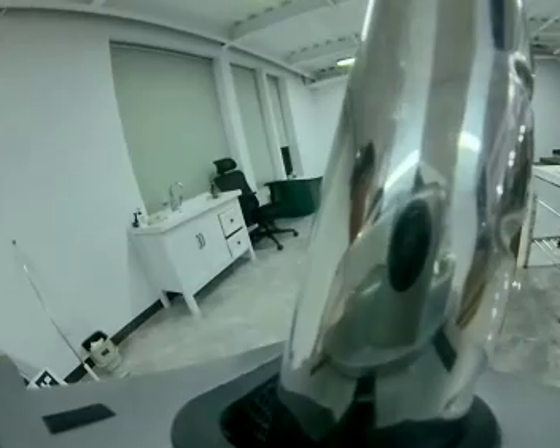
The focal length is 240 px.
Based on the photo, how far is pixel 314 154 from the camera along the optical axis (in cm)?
535.9

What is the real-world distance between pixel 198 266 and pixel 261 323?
31.02 inches

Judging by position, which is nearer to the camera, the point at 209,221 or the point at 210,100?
the point at 209,221

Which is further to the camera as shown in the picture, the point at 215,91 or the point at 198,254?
the point at 215,91

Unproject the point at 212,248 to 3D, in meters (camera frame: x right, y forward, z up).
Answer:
(-0.619, 2.233, -0.222)

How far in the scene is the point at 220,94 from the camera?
123.23 inches

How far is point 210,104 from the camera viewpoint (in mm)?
3042

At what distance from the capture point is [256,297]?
1.98 meters

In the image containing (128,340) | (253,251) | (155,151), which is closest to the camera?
(128,340)

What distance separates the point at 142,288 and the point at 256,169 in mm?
2467

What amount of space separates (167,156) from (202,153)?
1.678 feet

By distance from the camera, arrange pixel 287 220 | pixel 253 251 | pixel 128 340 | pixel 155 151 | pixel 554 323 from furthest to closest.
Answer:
pixel 287 220 > pixel 253 251 > pixel 155 151 > pixel 128 340 > pixel 554 323

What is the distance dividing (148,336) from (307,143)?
451.7 cm

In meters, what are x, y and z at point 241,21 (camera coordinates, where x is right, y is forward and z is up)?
(-0.624, 2.625, 2.571)

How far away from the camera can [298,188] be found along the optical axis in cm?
356.8

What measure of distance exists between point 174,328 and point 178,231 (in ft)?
2.53

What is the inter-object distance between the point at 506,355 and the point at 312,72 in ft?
18.96

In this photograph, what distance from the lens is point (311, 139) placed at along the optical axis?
205.60 inches

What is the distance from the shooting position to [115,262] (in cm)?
191.1

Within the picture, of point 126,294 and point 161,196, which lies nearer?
point 126,294

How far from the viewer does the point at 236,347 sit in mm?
1493

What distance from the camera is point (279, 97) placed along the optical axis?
4.51 meters

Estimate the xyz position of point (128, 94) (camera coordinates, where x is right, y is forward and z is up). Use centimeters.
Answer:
(-152.4, 210.2, 122.6)
